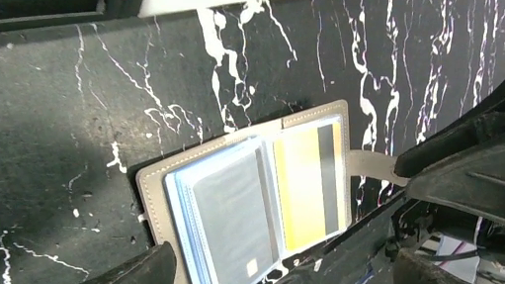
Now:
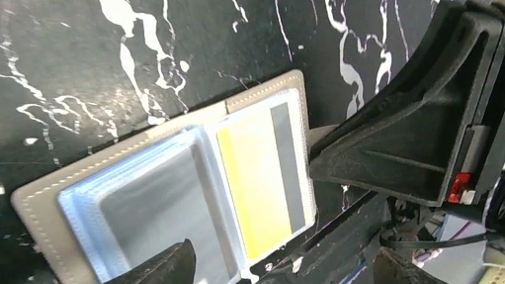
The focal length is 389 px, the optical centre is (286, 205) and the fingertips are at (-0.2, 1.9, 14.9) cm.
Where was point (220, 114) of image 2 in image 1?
[277, 128]
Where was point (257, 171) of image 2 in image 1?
[298, 177]
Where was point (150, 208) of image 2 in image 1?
[225, 195]
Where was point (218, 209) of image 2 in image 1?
[269, 204]
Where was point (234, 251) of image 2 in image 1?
[277, 241]
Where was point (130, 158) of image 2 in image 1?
[213, 155]
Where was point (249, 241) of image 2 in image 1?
[289, 235]
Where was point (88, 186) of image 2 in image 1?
[184, 173]
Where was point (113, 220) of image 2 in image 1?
[200, 201]
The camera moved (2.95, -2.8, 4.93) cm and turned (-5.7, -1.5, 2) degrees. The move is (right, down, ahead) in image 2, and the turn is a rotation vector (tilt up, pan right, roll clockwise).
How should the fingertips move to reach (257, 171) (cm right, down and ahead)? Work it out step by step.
Same point in image 1: (298, 177)
Lens distortion: small
With the camera's turn undone = (298, 177) rotated by (5.7, 1.5, -2) degrees = (307, 137)
Parallax in x = 307 - 257 = 50 px
Pixels from centre = 307 - 286 = 21 px
Depth = (focal length × move right - pixels from centre × move ahead) / parallax = (389 × 2.95 - 21 × 4.93) / 50 = (1147.55 - 103.53) / 50 = 1044.02 / 50 = 20.9 cm
Right of the camera = (x - centre x) × depth / focal length = (257 - 286) × 20.9 / 389 = -1.6 cm
Down from the camera = (y - centre y) × depth / focal length = (171 - 205) × 20.9 / 389 = -1.8 cm
Offset = (right, down, depth) - fingertips = (-1.6, -1.8, 20.9) - (-0.2, 1.9, 14.9) = (-1.4, -3.7, 6.0) cm
Between the fingers? no
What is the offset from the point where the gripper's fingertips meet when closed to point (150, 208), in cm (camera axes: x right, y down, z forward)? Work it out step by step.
Same point in image 1: (225, 195)
Lens distortion: small
With the camera's turn undone = (225, 195) rotated by (5.7, 1.5, -2) degrees = (234, 158)
Parallax in x = 234 - 150 = 84 px
Pixels from centre = 234 - 286 = -52 px
Depth = (focal length × move right - pixels from centre × move ahead) / parallax = (389 × 2.95 - (-52) × 4.93) / 84 = (1147.55 - (-256.36)) / 84 = 1403.91 / 84 = 16.7 cm
Right of the camera = (x - centre x) × depth / focal length = (150 - 286) × 16.7 / 389 = -5.8 cm
Down from the camera = (y - centre y) × depth / focal length = (208 - 205) × 16.7 / 389 = 0.1 cm
Offset = (right, down, depth) - fingertips = (-5.8, 0.1, 16.7) - (-0.2, 1.9, 14.9) = (-5.6, -1.8, 1.8) cm
Between the fingers? no
